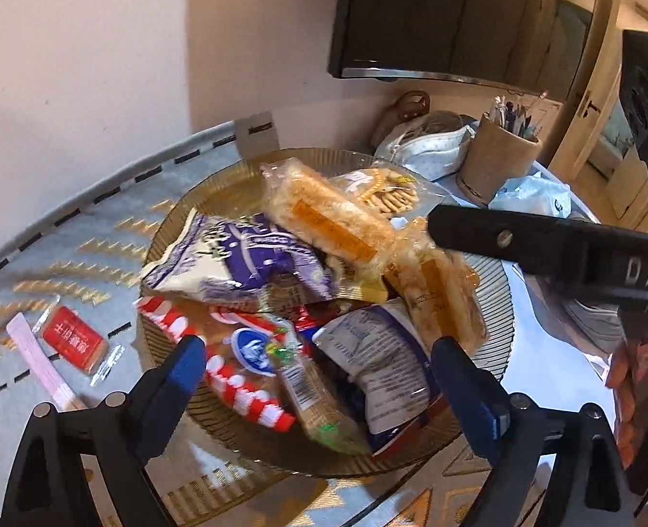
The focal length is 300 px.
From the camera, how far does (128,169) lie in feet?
0.639

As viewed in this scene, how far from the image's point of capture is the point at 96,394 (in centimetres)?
17.1

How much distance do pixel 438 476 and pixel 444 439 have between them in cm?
8.6

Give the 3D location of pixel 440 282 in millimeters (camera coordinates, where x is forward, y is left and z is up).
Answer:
(166, -69, -11)

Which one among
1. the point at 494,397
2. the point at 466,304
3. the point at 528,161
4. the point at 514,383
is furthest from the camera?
the point at 528,161

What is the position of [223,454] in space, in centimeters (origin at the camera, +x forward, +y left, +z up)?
(17.1, 7.0, -13.6)

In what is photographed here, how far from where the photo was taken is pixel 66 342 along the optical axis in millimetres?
171

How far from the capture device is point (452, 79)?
26.5 cm

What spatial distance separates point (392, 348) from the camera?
162 millimetres

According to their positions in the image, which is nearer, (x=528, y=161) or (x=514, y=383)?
(x=514, y=383)

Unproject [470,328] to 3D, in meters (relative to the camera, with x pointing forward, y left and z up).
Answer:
(0.156, -0.085, -0.038)

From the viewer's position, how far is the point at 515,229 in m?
0.088

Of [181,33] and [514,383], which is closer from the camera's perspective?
[181,33]

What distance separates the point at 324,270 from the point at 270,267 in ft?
0.107

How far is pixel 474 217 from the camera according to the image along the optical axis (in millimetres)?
105

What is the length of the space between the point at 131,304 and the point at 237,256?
0.156 m

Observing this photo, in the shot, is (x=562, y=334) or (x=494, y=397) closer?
(x=494, y=397)

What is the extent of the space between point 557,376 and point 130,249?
46.5cm

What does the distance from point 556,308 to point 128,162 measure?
534 millimetres

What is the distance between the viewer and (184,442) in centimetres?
17.1

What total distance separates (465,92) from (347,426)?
61.2 cm

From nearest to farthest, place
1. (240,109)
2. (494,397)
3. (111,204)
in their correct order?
(494,397), (111,204), (240,109)

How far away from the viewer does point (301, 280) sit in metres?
0.157
